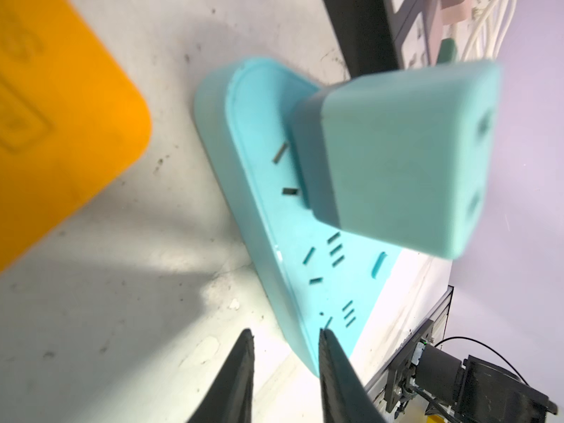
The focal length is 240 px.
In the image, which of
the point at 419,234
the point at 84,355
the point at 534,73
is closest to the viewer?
the point at 419,234

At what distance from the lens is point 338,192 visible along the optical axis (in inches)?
2.78

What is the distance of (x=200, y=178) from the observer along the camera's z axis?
0.095 meters

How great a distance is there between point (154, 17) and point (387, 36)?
108 millimetres

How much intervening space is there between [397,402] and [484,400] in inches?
4.38

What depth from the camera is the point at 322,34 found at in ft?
0.416

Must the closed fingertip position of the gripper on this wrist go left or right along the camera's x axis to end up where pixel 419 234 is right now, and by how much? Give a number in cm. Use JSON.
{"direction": "right", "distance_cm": 3.1}

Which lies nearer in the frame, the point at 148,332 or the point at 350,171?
the point at 350,171

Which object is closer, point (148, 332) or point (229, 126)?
point (229, 126)

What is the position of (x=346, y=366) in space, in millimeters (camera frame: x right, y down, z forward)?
(20, 44, 73)

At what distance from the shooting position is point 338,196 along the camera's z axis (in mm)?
71

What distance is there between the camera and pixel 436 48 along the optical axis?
177mm

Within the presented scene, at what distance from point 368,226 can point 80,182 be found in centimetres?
6.8

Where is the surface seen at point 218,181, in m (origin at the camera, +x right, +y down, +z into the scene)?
(-0.026, -0.012, 0.100)

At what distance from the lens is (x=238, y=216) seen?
100mm

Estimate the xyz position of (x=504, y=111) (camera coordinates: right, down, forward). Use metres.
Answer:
(0.526, -0.219, 0.536)

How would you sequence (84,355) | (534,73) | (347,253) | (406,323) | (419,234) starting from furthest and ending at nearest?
1. (534,73)
2. (406,323)
3. (347,253)
4. (84,355)
5. (419,234)

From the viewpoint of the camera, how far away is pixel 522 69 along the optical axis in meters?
0.514

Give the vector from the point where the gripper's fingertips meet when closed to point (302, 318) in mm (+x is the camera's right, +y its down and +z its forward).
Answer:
(6, -6, 10)

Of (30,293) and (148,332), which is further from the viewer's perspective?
(148,332)

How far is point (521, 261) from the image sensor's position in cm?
52.7

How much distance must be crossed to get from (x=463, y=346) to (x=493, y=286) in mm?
176

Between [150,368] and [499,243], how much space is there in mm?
733

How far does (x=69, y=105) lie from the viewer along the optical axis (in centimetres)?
4.4

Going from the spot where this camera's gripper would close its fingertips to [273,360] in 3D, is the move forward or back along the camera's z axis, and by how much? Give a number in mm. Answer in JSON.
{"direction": "forward", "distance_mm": 49}

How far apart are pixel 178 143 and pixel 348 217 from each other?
0.064 m

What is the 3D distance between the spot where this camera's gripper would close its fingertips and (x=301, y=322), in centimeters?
1.3
